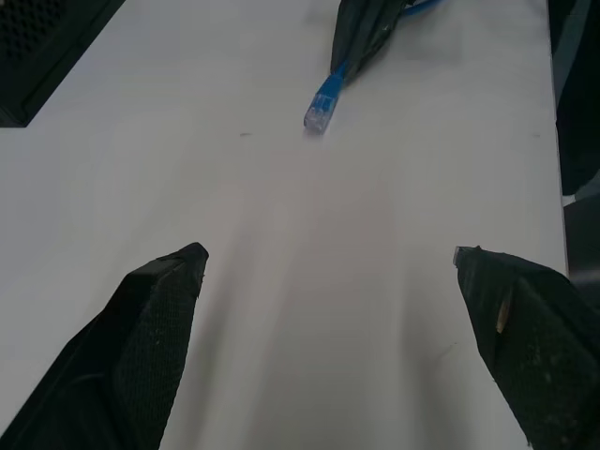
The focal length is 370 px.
Input: Length of the straight line joining pixel [235, 232] and the plug near [320, 108]?
Output: 0.084 meters.
Input: Tell me the distance from the camera to the plug near [320, 108].
Output: 0.202 meters.
Input: the depth at pixel [350, 126]?
Output: 0.205 meters.
Input: dist pixel [350, 126] to pixel [82, 71]?
Output: 0.207 meters.
Input: Please tell me the depth of pixel [82, 71] as seen from the camera.
Output: 0.268 meters.
Input: Next, the distance between pixel [372, 189] and pixel [513, 383].
Output: 0.116 meters.
Input: Of pixel [337, 83] and pixel [513, 383], which one is farther from the camera?
Output: Pixel [337, 83].
